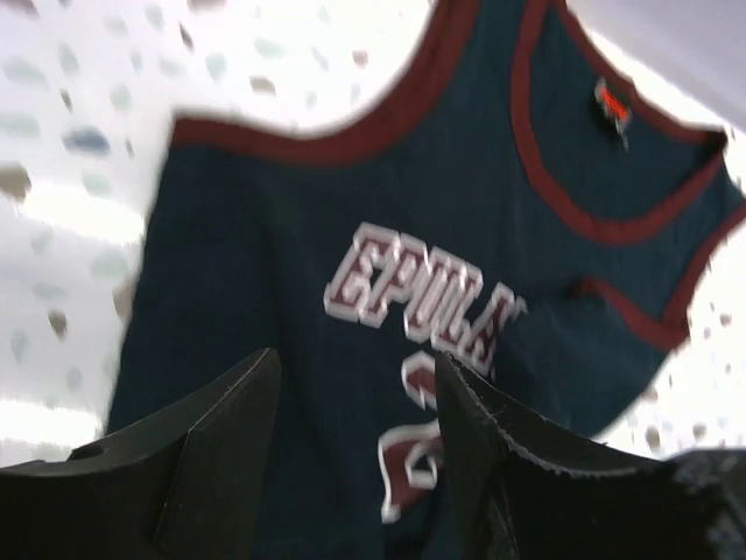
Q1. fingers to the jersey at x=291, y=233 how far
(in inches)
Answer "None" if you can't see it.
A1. Distance from the claw tips to the jersey at x=291, y=233 is estimated at 5.4 inches.

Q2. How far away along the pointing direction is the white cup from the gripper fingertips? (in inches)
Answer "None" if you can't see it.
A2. None

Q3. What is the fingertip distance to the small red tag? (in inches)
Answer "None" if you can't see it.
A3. Measured at the fingertips, my distance to the small red tag is 13.1 inches.

